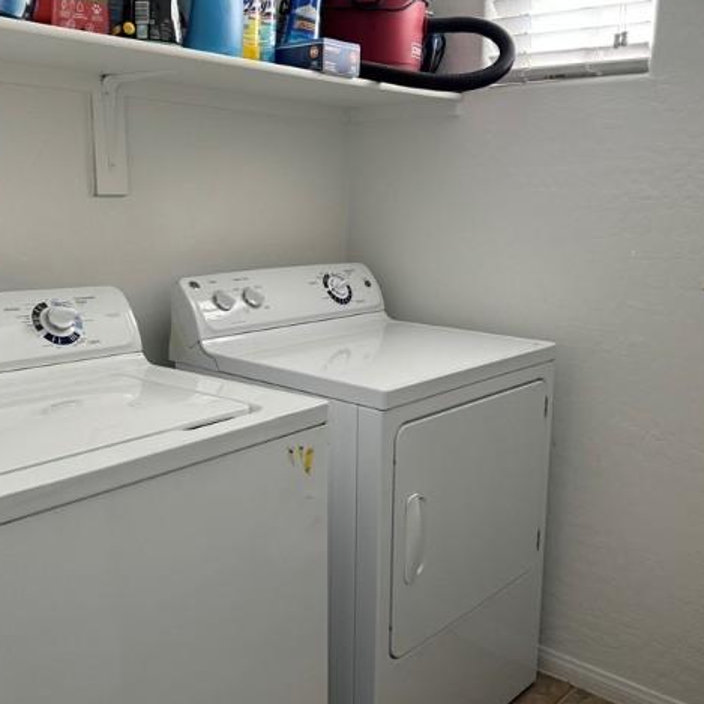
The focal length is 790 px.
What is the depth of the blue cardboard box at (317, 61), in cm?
179.8
